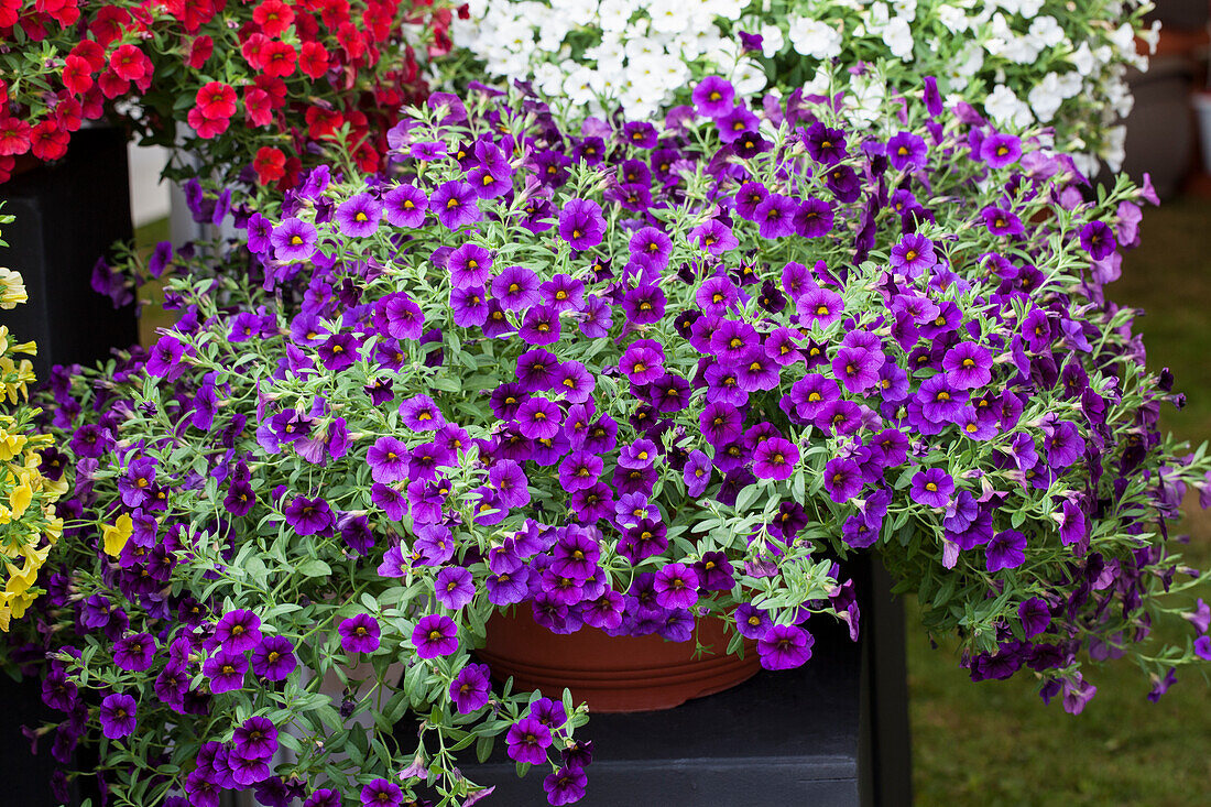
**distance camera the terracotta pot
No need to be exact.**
About 1.3 metres

